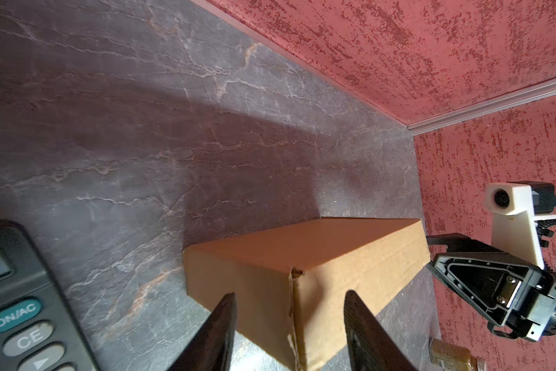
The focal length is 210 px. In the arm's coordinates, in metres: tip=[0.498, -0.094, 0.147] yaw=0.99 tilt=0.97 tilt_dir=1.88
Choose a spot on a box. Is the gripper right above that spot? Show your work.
Box: pixel (291, 269)
Where the gripper would land: (288, 305)
Offset right in the image ~ 0.001 m
Offset up in the image ~ 0.014 m
Image right, in the arm's axes = (cos(yaw), sin(yaw)) = (cos(0.99), sin(0.99)) = (0.549, 0.836)
Image up, in the arm's axes = (-sin(yaw), cos(yaw)) = (-0.836, 0.549)
Move = offset right * image right + offset up * image up = 0.001 * (0.549, 0.836) + 0.014 * (-0.836, 0.549) = (-0.011, 0.009) m
Target = tip + move = (0.498, -0.094) + (-0.011, 0.009) = (0.487, -0.085) m
Distance to move = sqrt((-0.011)**2 + 0.009**2) = 0.014 m
Lined up (within 0.02 m)? 0.014 < 0.02, so yes
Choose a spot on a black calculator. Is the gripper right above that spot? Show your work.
Black calculator: pixel (44, 351)
Where the gripper would land: (288, 305)
Offset right in the image ~ -0.080 m
Offset up in the image ~ -0.028 m
Image right, in the arm's axes = (cos(yaw), sin(yaw)) = (cos(0.99), sin(0.99)) = (0.549, 0.836)
Image up, in the arm's axes = (-sin(yaw), cos(yaw)) = (-0.836, 0.549)
Move = offset right * image right + offset up * image up = -0.080 * (0.549, 0.836) + (-0.028) * (-0.836, 0.549) = (-0.021, -0.082) m
Target = tip + move = (0.498, -0.094) + (-0.021, -0.082) = (0.477, -0.176) m
Distance to move = sqrt((-0.021)**2 + (-0.082)**2) = 0.085 m
Lined up (within 0.02 m)? 0.085 >= 0.02, so no
